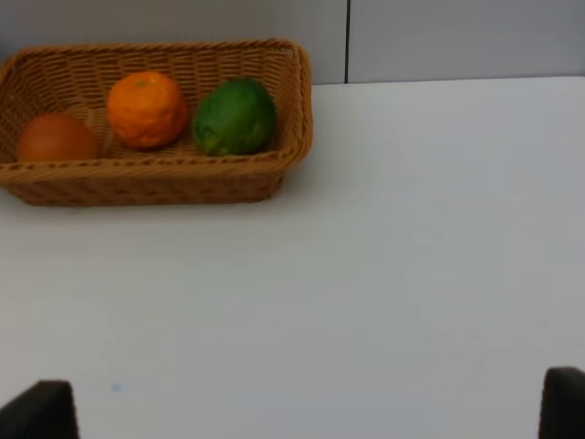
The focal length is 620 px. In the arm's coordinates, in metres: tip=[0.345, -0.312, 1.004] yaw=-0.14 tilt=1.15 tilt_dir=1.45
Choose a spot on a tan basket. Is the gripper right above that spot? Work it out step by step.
Tan basket: at (137, 174)
Where the gripper would land: below the image
Offset right in the image ~ -0.118 m
Offset up in the image ~ 0.311 m
Image right, in the arm's axes = (cos(yaw), sin(yaw)) = (cos(-0.14), sin(-0.14)) = (0.990, -0.140)
Image up, in the arm's axes = (-sin(yaw), cos(yaw)) = (0.140, 0.990)
Move = offset right * image right + offset up * image up = -0.118 * (0.990, -0.140) + 0.311 * (0.140, 0.990) = (-0.073, 0.324) m
Target = tip + move = (0.345, -0.312) + (-0.073, 0.324) = (0.272, 0.012) m
Distance to move = sqrt((-0.073)**2 + 0.324**2) = 0.332 m
Lined up (within 0.02 m)? 0.332 >= 0.02, so no
